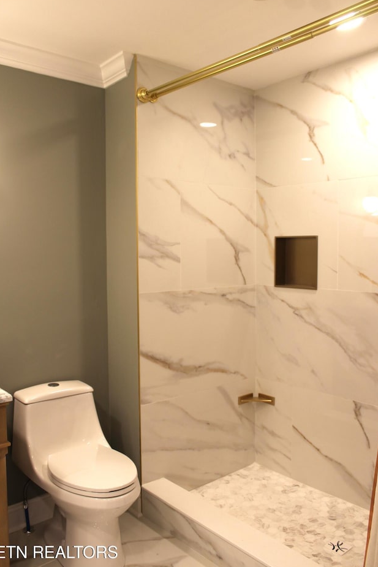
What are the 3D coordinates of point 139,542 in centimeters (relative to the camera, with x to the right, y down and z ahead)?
(-24, 126, 244)

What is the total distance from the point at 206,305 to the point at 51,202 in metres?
1.02

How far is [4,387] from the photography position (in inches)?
98.1

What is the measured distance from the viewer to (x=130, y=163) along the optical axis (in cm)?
261

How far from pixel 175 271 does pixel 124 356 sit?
1.78 ft

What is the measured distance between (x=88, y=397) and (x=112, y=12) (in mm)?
1800

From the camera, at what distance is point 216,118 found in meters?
2.89

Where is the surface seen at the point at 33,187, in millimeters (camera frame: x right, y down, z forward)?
(-790, -485, 2551)

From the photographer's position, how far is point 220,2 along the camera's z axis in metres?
1.99

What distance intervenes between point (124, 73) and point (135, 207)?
0.70 metres

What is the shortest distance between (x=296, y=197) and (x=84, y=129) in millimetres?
1236

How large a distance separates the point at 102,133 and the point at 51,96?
0.33 m

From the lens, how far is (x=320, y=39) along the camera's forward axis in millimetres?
2353

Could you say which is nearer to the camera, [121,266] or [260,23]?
[260,23]

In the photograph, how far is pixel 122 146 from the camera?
8.75ft

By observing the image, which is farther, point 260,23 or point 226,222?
point 226,222

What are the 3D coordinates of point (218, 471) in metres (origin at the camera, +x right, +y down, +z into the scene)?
(0.18, 1.12, 2.99)

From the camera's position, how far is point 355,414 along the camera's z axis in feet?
8.59

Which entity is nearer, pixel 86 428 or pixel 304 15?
pixel 304 15

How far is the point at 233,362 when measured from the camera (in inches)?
120

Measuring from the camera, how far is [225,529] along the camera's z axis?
2248 mm
